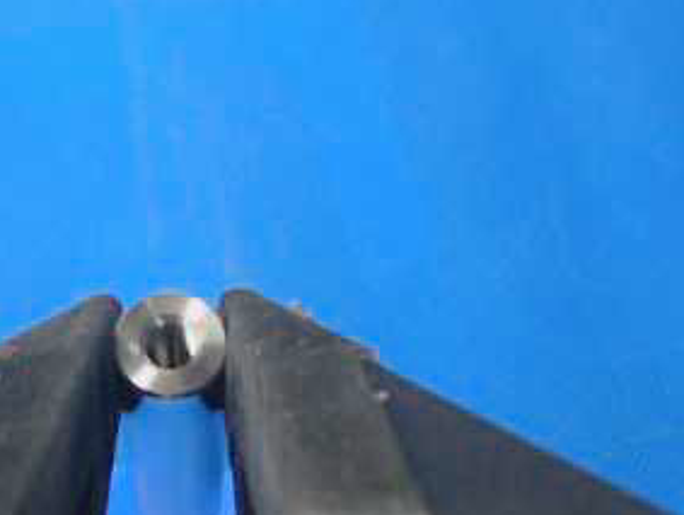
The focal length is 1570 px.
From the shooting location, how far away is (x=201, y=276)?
30.2 cm

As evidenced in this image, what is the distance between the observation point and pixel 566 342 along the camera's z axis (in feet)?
0.994

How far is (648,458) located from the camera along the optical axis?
29.2 cm

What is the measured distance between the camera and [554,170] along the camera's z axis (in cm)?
32.3

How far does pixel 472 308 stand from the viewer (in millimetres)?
305

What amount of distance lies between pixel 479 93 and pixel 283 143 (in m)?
0.043

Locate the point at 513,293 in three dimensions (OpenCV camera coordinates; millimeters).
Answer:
(33, 7, 307)

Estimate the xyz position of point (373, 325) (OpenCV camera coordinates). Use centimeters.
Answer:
(0.6, 1.3, 30.0)

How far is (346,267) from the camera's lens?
0.307m

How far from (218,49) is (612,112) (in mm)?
82

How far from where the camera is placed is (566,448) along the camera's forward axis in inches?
11.48

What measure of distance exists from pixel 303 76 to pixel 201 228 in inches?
1.70

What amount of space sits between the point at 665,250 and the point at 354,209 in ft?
0.201

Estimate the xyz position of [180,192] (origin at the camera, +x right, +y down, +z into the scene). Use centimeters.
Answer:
(-3.2, -1.3, 31.1)

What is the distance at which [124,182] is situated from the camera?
31.1 cm

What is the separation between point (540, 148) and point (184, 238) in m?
0.075

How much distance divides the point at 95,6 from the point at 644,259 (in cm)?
12.5

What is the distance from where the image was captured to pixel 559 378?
0.299 meters
